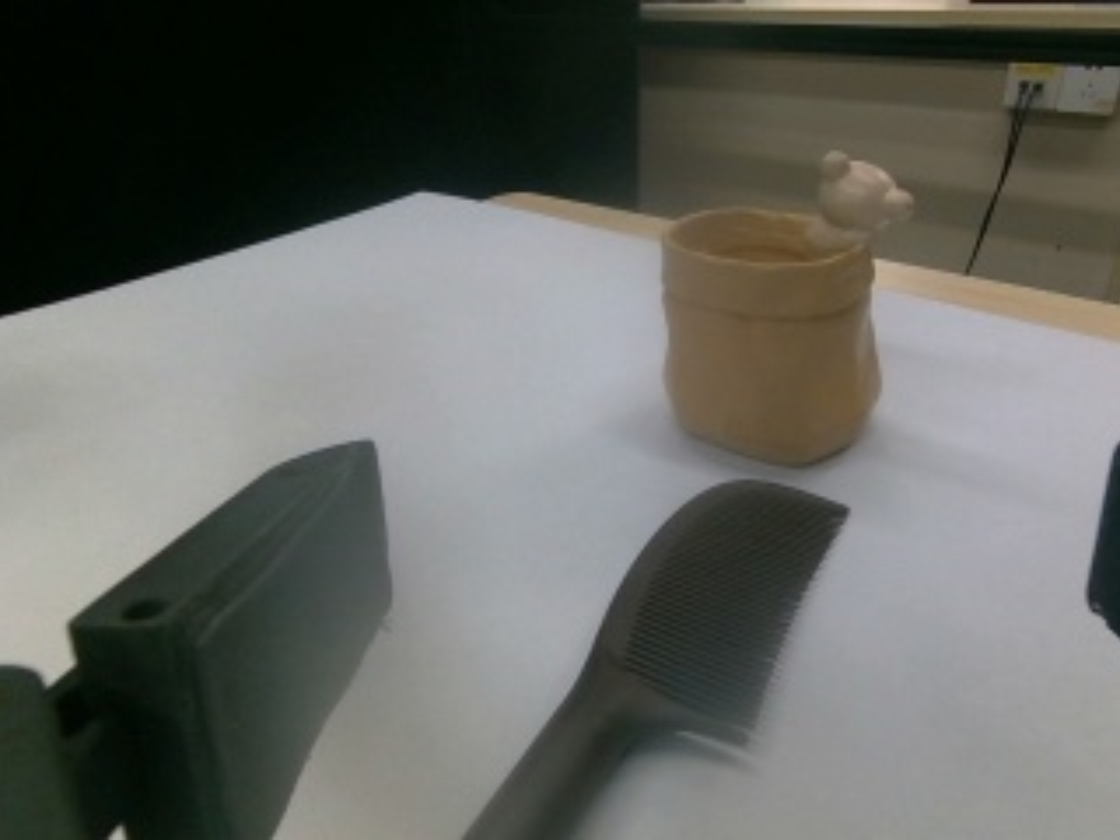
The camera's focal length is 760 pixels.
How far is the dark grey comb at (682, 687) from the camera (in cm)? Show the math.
Actual size ≈ 4.6 cm
Edge pixels: (600, 637), (749, 729)
Size in the image = √((749 − 600)² + (729 − 637)²) = 175 px
Distance = focal length × actual size / size in the image = 760 × 4.6 / 175 = 20.0 cm
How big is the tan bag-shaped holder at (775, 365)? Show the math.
Actual size ≈ 9.9 cm
Edge pixels: (766, 216), (774, 461)
Size in the image = √((774 − 766)² + (461 − 216)²) = 245 px
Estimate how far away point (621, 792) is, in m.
0.176
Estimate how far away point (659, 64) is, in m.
1.670
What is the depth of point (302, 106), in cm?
129.7
